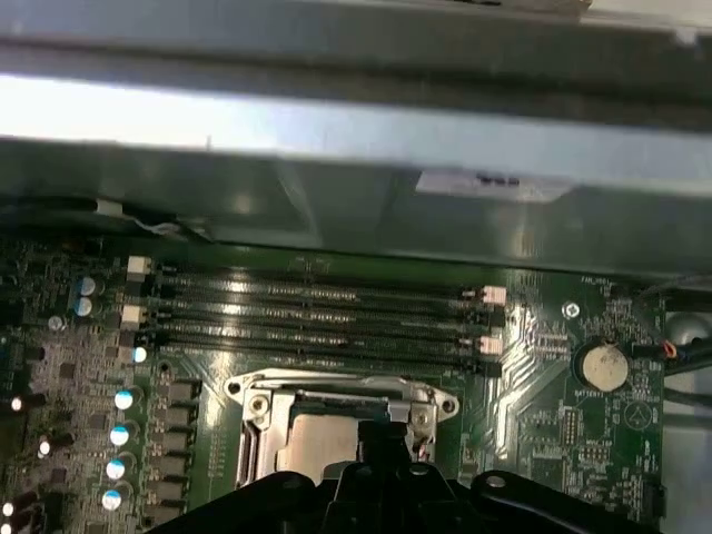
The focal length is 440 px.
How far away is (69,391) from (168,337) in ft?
0.164

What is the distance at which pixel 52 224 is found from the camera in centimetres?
17.6

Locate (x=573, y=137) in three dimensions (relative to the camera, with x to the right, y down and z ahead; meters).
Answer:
(0.025, -0.015, 0.050)

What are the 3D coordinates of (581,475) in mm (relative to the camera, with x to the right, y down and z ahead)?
(100, 89, 191)

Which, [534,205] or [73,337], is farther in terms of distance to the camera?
[73,337]

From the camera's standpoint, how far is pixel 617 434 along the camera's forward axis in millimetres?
193

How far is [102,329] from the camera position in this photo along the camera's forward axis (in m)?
0.195

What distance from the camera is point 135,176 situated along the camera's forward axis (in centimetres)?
12.1

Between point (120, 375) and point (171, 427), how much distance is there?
3.3cm

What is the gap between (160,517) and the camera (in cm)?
18.7

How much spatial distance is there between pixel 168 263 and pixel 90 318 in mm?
44

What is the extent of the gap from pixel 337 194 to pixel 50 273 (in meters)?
0.160

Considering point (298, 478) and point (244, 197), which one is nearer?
point (298, 478)

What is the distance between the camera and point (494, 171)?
0.163ft

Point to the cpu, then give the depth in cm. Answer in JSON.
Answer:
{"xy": [316, 444], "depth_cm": 18.4}

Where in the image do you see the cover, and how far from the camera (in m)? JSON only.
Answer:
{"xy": [273, 419], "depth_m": 0.186}

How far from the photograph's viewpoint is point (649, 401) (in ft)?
0.636

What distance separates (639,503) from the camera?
0.625 feet

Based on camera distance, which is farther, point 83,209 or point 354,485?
point 83,209
